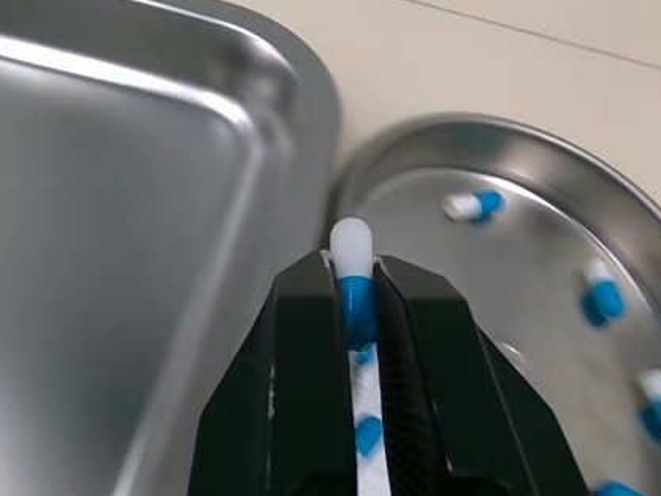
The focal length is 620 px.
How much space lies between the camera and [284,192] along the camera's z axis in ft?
0.609

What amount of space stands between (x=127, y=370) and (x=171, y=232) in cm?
4.7

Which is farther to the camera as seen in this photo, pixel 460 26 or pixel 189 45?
pixel 460 26

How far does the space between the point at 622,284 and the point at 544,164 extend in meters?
0.046

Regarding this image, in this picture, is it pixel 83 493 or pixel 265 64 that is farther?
pixel 265 64

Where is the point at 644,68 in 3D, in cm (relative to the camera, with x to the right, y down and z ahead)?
(15.0, -8.6, 29.7)

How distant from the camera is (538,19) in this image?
301mm

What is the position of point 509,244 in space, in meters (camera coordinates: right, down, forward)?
(0.059, -0.001, 0.208)

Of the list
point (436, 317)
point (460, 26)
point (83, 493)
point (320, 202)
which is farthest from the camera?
point (460, 26)

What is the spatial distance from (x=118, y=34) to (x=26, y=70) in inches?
1.36

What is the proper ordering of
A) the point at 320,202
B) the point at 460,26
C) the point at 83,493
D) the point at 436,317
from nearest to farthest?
the point at 436,317 → the point at 83,493 → the point at 320,202 → the point at 460,26

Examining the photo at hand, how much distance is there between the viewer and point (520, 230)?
0.685 feet

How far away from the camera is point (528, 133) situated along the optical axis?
8.20 inches

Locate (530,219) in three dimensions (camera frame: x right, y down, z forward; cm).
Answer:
(6.6, -0.9, 20.8)

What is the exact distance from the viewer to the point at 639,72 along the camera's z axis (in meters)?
0.296

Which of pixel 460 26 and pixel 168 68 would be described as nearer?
pixel 168 68

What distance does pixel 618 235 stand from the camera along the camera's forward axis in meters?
0.205

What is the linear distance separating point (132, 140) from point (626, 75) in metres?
0.229

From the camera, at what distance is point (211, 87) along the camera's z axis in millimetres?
206

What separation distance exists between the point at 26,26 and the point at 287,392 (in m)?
0.190

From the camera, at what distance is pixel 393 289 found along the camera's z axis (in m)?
0.083

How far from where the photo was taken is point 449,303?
7.7 cm
